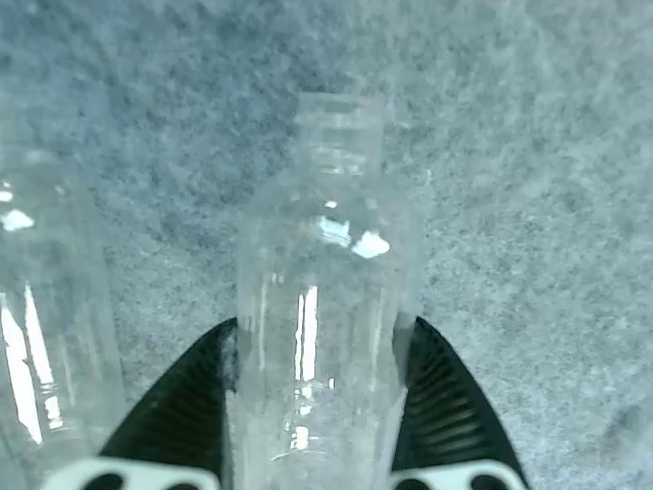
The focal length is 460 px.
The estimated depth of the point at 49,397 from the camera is 0.148 m.
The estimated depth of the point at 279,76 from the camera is 0.119 m.
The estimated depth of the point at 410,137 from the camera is 0.127 m.
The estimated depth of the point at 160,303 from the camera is 0.140 m.
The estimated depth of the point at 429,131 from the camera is 0.127 m.
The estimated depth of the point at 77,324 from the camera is 0.140 m.
